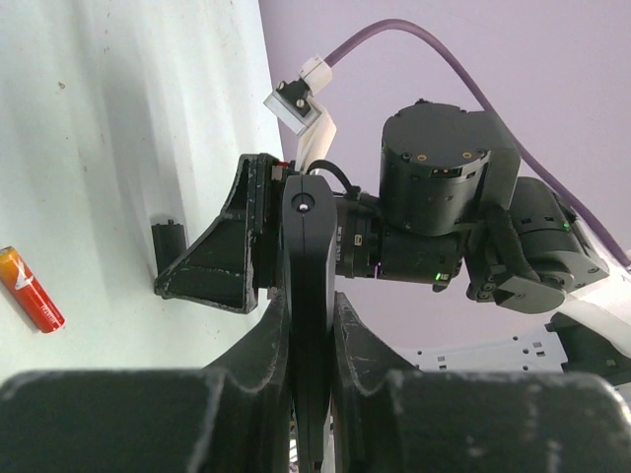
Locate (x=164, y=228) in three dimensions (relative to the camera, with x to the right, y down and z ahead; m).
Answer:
(-0.116, -0.009, 0.288)

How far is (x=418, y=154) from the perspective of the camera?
0.199m

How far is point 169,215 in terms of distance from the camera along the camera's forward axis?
1.023 ft

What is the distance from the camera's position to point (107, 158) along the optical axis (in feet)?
0.809

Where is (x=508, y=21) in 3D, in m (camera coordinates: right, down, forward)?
(0.348, -0.402, 0.701)

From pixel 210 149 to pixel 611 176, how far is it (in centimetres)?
71.6

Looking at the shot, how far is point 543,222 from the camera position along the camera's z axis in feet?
0.814

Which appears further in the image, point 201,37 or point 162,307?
point 201,37

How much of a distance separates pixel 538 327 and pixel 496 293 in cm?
23.7

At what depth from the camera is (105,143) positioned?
246 millimetres

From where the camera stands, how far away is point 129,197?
0.866ft

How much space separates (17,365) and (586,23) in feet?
2.978

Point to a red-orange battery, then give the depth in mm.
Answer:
(30, 289), 174 mm

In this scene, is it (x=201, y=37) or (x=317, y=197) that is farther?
(x=201, y=37)

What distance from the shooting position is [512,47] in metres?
0.706

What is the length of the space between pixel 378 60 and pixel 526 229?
0.613 meters

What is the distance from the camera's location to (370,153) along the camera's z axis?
77.6 cm

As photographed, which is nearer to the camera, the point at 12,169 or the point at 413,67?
the point at 12,169
